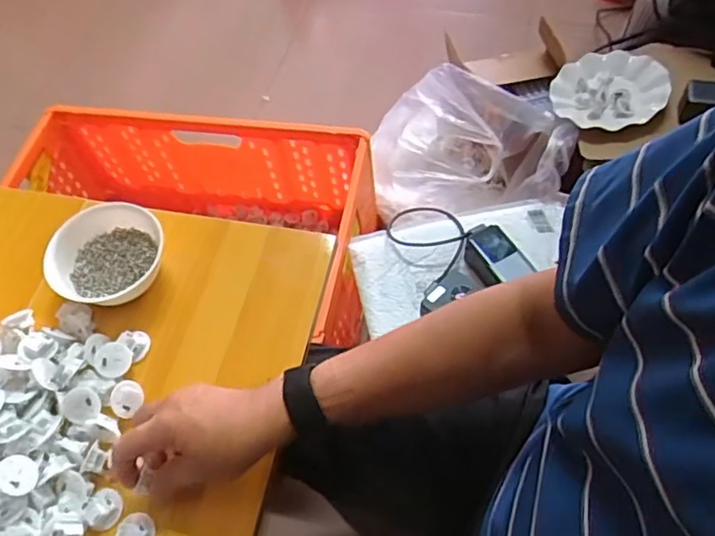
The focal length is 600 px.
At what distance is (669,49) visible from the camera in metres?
0.968

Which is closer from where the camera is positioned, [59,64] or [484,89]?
[484,89]

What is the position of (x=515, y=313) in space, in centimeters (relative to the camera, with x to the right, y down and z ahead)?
(11.8, 3.4, 44.8)

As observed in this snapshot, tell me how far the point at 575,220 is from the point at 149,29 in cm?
161.0

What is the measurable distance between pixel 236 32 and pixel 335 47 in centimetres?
28.5

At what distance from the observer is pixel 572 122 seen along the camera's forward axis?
36.19 inches

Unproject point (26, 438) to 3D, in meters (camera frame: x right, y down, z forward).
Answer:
(-0.291, 0.150, 0.526)

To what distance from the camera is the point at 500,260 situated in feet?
2.606

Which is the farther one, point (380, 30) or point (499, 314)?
point (380, 30)

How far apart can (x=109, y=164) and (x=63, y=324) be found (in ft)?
2.092

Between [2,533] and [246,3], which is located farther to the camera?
[246,3]

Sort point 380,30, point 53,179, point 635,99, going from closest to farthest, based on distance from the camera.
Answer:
point 635,99
point 53,179
point 380,30

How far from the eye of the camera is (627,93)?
93.1 centimetres

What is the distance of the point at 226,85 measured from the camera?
181.6 centimetres

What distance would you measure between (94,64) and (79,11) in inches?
5.46

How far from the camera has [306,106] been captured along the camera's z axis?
6.227 feet

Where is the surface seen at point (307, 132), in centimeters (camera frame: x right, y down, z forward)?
(-8.1, -22.0, 97.4)

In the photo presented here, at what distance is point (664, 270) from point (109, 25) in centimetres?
174.9

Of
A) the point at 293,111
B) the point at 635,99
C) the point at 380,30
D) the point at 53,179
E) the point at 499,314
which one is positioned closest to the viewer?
the point at 499,314

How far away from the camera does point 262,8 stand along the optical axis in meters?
1.647

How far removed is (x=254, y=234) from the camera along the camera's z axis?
63.7 cm

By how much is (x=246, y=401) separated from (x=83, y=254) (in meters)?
0.274

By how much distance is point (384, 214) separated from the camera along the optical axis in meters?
1.098
